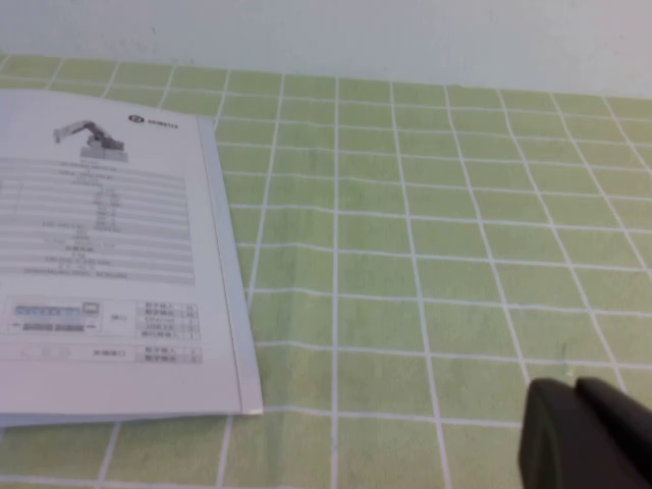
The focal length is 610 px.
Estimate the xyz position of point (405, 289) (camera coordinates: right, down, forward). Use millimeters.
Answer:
(50, 17, 358)

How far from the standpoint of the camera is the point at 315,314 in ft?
1.107

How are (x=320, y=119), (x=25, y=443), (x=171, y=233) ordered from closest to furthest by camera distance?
(x=25, y=443) → (x=171, y=233) → (x=320, y=119)

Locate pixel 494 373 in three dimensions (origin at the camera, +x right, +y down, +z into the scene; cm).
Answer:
(8.9, 5.8, 31.4)

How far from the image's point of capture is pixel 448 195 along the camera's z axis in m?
0.439

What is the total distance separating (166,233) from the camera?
14.52 inches

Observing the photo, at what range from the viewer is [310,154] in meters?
0.471

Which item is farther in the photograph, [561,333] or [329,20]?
[329,20]

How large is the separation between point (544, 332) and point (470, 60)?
0.321m

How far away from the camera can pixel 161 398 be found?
27.6cm

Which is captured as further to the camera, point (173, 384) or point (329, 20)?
point (329, 20)

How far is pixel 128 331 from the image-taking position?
11.82 inches

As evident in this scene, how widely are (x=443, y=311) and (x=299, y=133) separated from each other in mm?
216

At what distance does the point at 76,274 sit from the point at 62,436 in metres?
0.088

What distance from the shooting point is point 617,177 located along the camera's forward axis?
1.545ft

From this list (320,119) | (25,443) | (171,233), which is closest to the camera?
(25,443)

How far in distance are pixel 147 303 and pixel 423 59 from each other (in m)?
0.373

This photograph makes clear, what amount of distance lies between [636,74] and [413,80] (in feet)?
0.678

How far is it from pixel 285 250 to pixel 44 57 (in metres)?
0.352

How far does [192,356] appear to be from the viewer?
0.985 ft

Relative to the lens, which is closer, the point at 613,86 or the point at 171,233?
the point at 171,233

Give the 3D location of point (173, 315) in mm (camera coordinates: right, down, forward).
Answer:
(-76, 28, 317)

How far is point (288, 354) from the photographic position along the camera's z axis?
1.030ft
